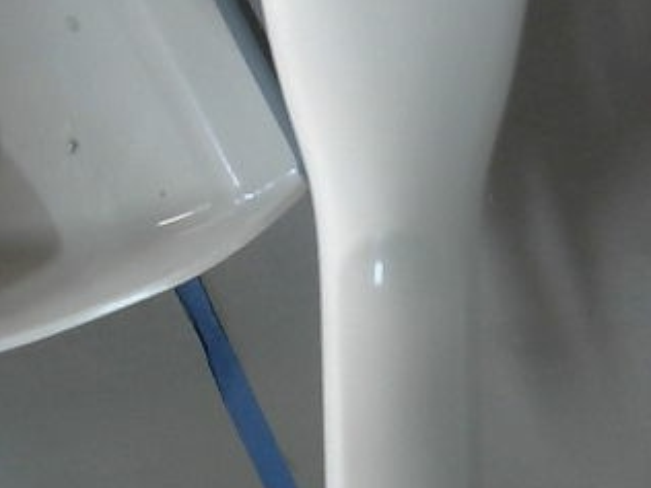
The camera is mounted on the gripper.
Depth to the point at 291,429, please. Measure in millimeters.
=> ~276 mm
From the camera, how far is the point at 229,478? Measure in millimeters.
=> ~288 mm
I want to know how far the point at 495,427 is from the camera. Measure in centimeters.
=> ~25.7 cm
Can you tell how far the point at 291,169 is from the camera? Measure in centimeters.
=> ~24.2 cm
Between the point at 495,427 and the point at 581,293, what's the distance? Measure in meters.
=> ~0.046 m
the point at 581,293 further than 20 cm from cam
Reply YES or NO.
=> YES
